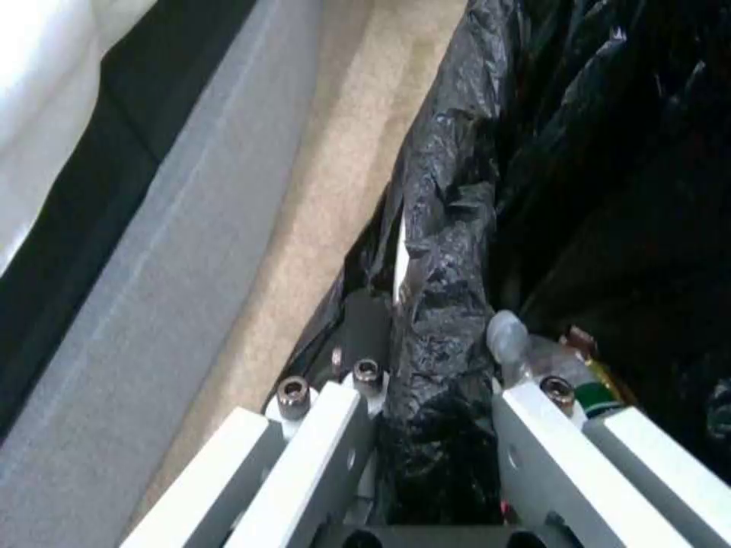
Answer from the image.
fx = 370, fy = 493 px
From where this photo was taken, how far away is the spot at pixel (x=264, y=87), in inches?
approximately 20.8in
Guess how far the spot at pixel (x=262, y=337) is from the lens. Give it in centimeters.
approximately 51.4cm
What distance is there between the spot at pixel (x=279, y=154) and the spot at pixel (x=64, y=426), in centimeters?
approximately 37.4cm
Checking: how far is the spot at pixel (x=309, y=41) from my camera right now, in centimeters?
approximately 67.7cm
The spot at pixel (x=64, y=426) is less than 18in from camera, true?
yes
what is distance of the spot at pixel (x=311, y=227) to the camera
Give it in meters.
approximately 0.579m
